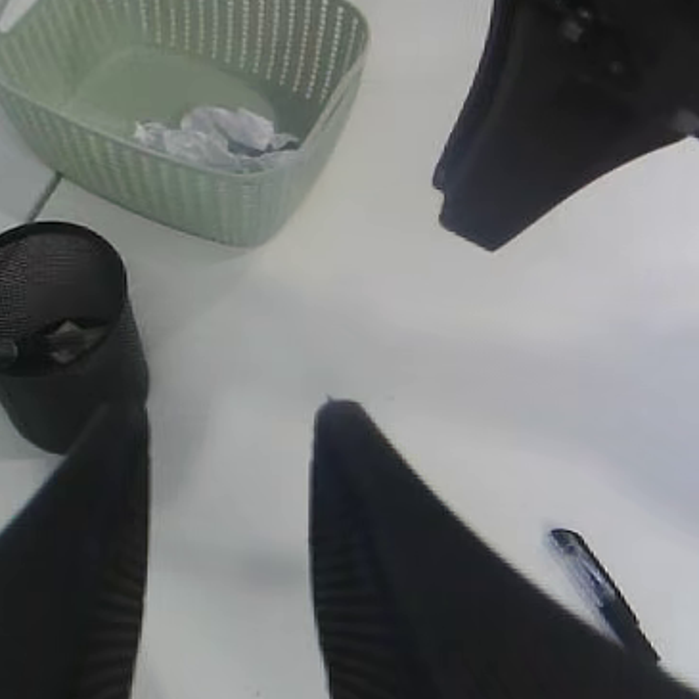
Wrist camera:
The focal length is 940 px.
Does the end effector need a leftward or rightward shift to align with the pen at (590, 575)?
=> Right
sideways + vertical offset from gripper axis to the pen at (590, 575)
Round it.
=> Right: 17 cm; down: 24 cm
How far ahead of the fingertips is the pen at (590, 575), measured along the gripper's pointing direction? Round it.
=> 26 cm
